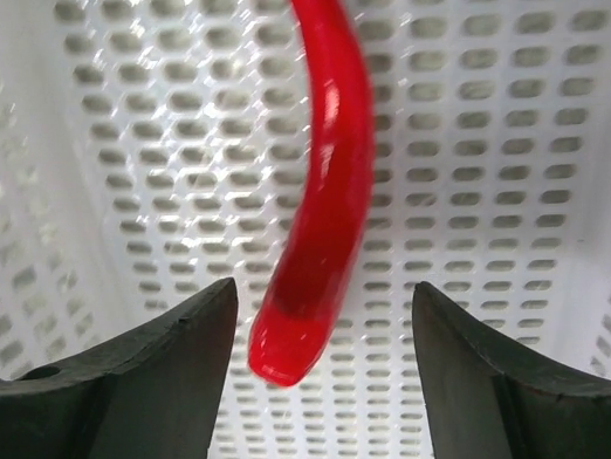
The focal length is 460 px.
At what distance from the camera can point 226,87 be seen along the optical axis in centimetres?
15.3

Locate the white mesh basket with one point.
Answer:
[563,131]

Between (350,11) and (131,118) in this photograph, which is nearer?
(350,11)

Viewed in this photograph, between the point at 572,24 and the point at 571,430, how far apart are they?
0.129 metres

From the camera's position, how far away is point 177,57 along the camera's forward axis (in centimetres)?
15.1

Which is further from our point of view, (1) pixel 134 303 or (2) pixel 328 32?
(1) pixel 134 303

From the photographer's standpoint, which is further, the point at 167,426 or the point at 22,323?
the point at 22,323

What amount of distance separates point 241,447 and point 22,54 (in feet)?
0.659

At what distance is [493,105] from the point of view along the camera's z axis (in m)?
0.145

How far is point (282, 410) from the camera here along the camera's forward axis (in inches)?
8.86

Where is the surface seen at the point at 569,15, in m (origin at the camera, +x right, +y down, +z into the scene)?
(0.078, -0.064, 0.131)

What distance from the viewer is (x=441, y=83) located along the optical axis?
144mm

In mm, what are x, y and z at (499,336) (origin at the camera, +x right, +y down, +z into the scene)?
(41, 23, 94)

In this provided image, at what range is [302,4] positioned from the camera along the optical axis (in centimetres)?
13.0

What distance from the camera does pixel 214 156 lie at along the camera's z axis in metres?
0.165

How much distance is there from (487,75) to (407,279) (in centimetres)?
8.1

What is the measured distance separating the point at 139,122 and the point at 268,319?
0.266ft

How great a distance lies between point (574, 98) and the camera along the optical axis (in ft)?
0.462

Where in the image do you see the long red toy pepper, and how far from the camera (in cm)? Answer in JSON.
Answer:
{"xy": [335, 155], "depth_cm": 14.2}
